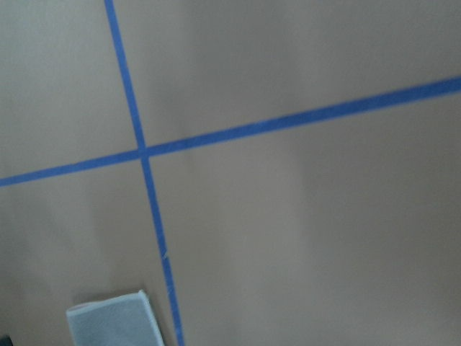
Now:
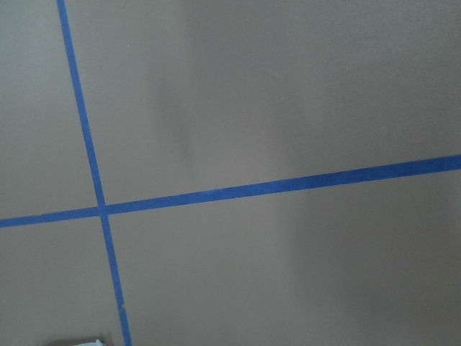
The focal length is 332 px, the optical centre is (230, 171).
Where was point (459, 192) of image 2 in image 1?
out of view
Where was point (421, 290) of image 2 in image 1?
out of view
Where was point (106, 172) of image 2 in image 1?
[146, 114]
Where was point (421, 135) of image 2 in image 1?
out of view
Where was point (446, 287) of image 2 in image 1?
out of view
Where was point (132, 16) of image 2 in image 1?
out of view
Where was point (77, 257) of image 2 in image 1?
[117, 205]
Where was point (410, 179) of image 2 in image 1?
out of view
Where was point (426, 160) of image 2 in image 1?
out of view
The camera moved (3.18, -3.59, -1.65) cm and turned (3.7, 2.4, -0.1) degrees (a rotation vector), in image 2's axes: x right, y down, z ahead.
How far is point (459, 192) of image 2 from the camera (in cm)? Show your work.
Match in image 1: out of view, so can't triangulate
Depth by eye ~ 22.8 cm
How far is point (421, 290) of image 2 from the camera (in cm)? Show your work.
Match in image 1: out of view, so can't triangulate
Depth by eye ~ 24.3 cm
